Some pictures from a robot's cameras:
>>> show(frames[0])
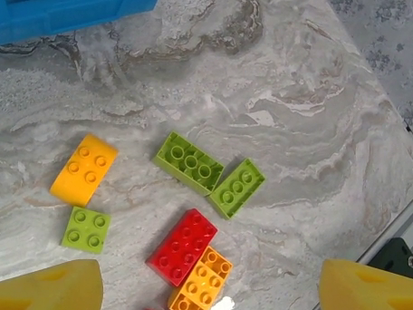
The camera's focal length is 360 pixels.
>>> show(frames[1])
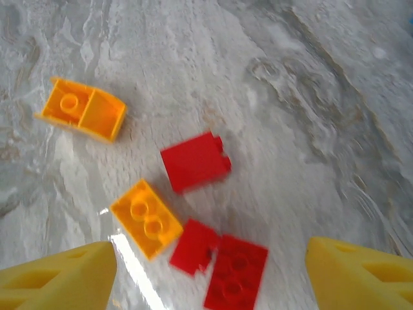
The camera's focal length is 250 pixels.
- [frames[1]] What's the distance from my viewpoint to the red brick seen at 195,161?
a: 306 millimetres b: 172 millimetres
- b
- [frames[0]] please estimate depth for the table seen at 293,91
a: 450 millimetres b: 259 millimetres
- a
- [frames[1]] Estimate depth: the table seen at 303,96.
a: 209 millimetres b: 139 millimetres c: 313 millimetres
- a
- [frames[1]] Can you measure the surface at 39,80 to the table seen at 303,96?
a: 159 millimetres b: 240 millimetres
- b
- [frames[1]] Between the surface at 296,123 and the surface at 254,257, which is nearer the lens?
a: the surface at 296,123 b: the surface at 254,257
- b
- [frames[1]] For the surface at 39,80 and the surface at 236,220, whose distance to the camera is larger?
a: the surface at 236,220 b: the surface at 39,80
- b
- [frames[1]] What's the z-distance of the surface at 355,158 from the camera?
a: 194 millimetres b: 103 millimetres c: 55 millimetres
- a
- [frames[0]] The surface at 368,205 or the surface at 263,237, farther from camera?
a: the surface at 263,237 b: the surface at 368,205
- b
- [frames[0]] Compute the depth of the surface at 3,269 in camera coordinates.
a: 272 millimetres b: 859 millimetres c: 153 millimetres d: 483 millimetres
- a
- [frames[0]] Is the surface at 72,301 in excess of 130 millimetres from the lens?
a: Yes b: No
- b
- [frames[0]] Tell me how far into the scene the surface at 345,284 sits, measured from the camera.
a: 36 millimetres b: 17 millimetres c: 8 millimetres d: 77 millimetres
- d
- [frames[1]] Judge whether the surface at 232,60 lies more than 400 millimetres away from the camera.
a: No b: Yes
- a
